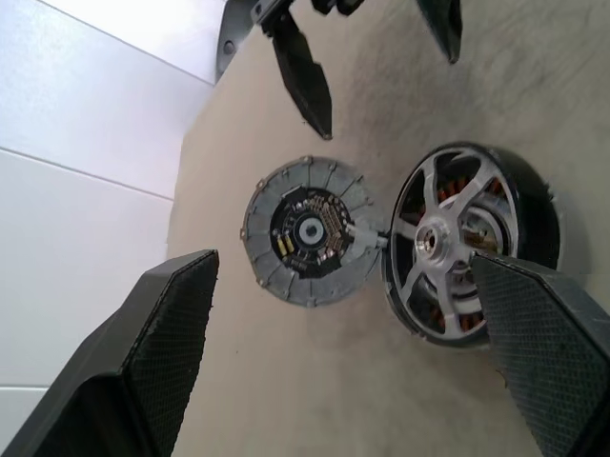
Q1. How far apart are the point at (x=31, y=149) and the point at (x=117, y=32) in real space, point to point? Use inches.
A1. 12.8

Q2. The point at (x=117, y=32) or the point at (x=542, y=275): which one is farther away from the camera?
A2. point at (x=117, y=32)

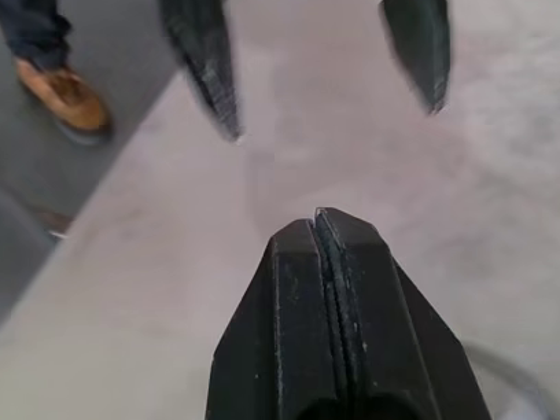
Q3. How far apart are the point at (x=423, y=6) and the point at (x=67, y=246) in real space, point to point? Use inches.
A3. 6.3

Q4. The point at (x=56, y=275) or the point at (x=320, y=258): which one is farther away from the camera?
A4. point at (x=56, y=275)

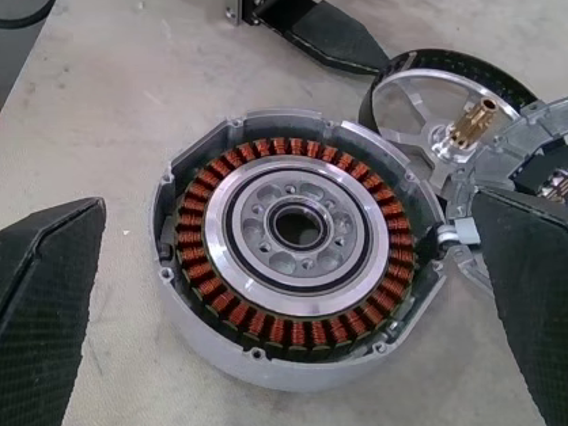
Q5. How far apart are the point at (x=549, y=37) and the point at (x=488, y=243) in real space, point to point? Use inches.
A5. 9.6

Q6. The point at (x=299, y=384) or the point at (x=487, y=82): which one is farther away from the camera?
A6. point at (x=487, y=82)

